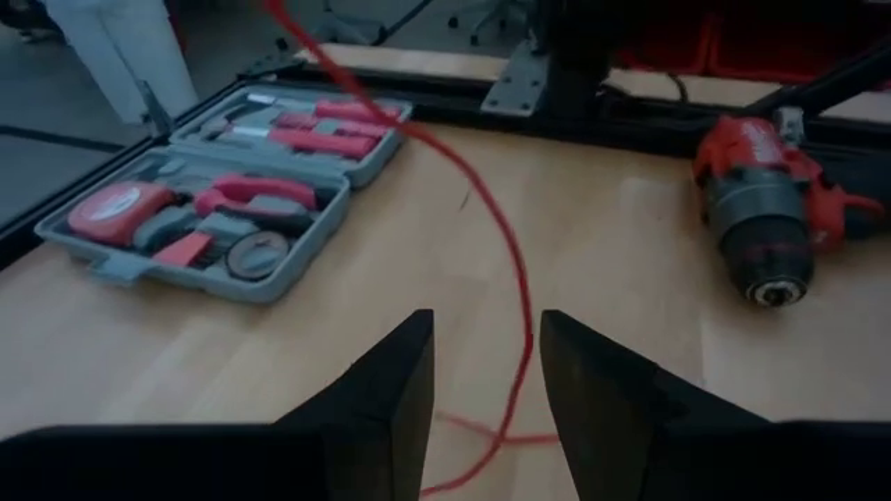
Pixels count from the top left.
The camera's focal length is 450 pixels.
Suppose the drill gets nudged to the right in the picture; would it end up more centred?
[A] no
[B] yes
[A]
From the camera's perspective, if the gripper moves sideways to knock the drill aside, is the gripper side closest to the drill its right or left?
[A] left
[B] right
[B]
